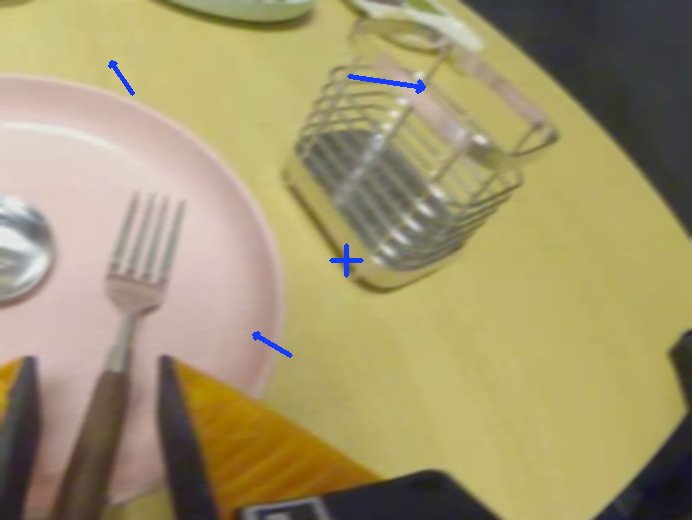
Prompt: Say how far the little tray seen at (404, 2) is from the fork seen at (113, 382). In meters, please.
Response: 0.556 m

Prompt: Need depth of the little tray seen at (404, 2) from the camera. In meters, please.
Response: 0.540 m

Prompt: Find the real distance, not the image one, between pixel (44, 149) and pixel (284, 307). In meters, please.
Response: 0.135 m

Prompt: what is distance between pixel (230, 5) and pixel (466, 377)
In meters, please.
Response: 0.330 m

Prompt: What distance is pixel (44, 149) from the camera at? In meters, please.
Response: 0.203 m

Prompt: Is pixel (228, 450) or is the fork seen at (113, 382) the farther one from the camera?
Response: the fork seen at (113, 382)

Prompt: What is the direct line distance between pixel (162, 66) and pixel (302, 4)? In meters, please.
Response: 0.158 m

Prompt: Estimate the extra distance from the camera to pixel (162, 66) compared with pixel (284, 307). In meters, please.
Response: 0.114 m

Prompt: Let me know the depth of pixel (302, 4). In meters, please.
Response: 0.389 m

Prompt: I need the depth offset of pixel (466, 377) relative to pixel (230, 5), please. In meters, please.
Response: -0.099 m

